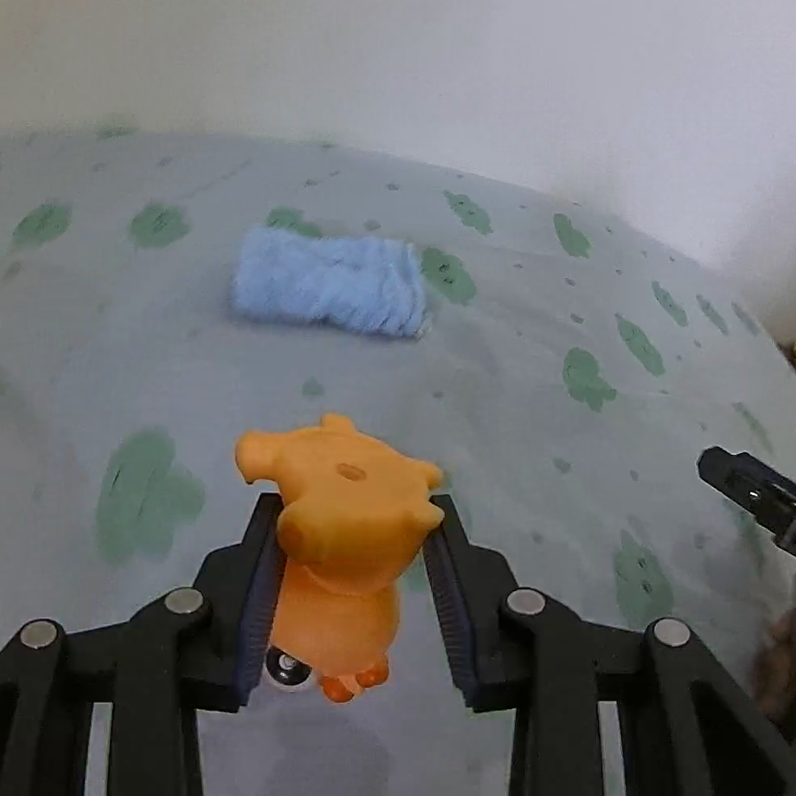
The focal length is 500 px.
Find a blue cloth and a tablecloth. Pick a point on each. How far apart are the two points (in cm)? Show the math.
Blue cloth: at (331, 293), depth ≈ 27.3 cm
Tablecloth: at (524, 382), depth ≈ 28.8 cm
Difference in the image plane ≈ 12.6 cm
Depth difference = 28.8 − 27.3 = 1.5 cm
Total distance = √(difference in the image plane² + depth difference²) = √(12.6² + 1.5²) = 12.7 cm
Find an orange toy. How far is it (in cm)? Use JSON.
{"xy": [343, 543], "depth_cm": 9.7}
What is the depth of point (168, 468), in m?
0.204
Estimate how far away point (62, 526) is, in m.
0.173
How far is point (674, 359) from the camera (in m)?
0.351
